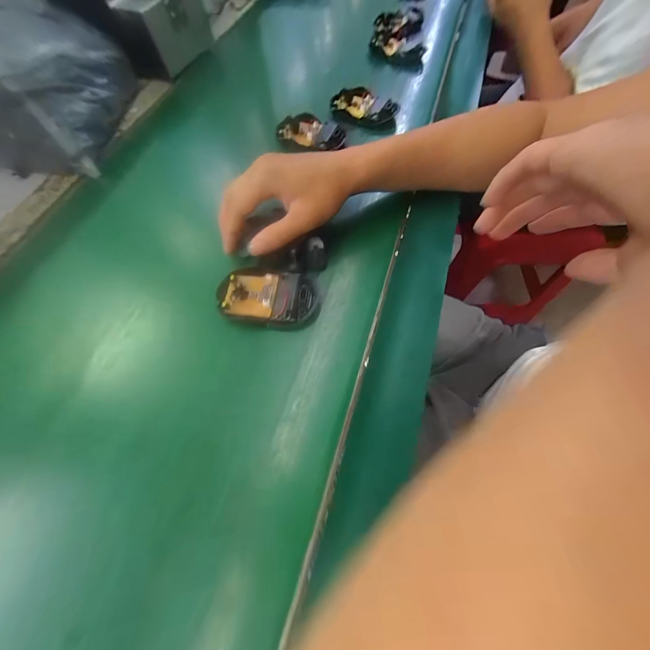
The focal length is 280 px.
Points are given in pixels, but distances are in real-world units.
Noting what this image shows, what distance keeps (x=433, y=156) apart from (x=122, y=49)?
1.659ft

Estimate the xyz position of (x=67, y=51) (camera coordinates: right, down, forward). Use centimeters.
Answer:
(-31.4, -33.3, 33.9)

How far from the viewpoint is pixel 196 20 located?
458 mm

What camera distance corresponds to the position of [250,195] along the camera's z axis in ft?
0.801

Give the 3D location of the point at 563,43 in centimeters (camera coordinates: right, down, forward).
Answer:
(46.0, -54.5, 53.9)

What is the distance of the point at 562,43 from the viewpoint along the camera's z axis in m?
0.538

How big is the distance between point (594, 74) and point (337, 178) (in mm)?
377

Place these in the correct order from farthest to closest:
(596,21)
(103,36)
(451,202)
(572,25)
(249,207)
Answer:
1. (572,25)
2. (103,36)
3. (596,21)
4. (451,202)
5. (249,207)

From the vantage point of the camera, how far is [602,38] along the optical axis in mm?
331

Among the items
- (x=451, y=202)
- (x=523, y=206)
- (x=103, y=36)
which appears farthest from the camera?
(x=103, y=36)

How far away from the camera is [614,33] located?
319 mm

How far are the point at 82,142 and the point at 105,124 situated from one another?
0.048 metres

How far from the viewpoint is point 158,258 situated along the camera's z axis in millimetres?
879

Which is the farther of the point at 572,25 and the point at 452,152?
the point at 572,25

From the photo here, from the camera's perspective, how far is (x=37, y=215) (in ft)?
1.111

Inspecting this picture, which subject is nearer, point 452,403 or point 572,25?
point 452,403

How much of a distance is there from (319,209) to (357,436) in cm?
19.8

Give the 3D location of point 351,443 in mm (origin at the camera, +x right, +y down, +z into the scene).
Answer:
(21, 94, 221)

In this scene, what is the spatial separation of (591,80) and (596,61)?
18 mm

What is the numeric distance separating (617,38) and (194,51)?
0.617m

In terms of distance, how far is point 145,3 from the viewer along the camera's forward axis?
0.412 metres

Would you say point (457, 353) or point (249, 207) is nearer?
point (249, 207)

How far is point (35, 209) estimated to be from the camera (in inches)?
13.33
